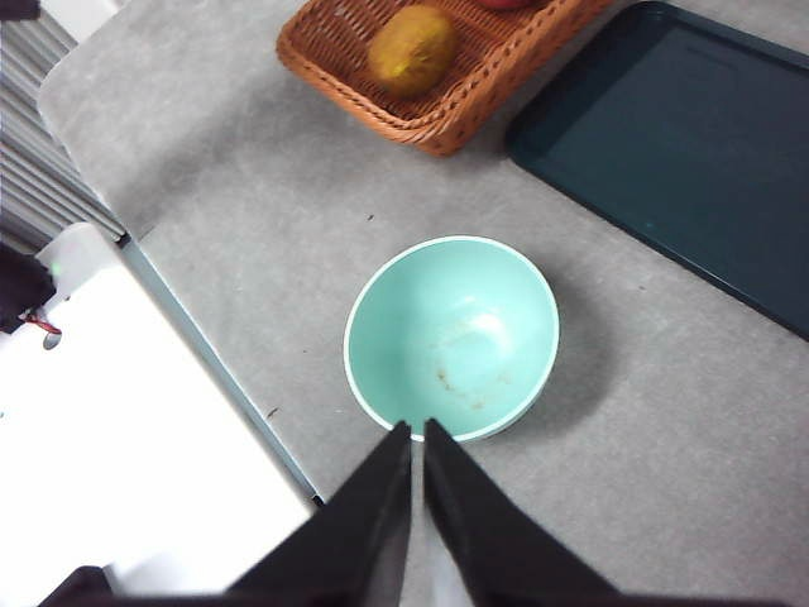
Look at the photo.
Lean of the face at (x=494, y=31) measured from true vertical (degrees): 84
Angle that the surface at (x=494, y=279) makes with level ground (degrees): 62
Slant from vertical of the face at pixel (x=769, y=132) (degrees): 90
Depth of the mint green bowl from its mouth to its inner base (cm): 5.1
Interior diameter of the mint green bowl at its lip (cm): 11.2
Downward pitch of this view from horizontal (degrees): 59
